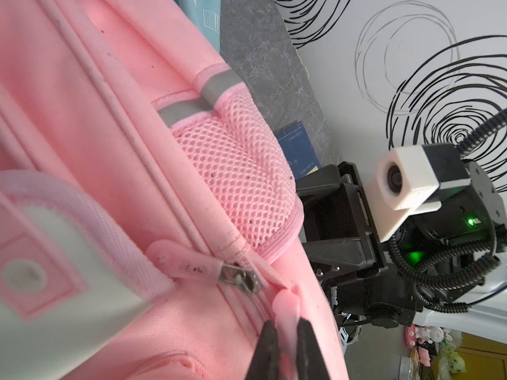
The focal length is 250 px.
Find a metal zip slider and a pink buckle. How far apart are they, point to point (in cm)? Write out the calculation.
Metal zip slider: pixel (180, 261), depth ~ 10.4 cm
Pink buckle: pixel (33, 258), depth ~ 8.4 cm
Offset across the image ~ 4.1 cm
Depth offset = 10.4 - 8.4 = 2.0 cm
Distance = sqrt(offset across the image**2 + depth offset**2) = sqrt(4.1**2 + 2.0**2) = 4.6 cm
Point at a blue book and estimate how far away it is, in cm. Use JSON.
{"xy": [291, 137], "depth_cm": 45.7}
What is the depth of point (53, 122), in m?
0.10
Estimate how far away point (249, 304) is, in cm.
11.1
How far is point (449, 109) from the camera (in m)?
0.51
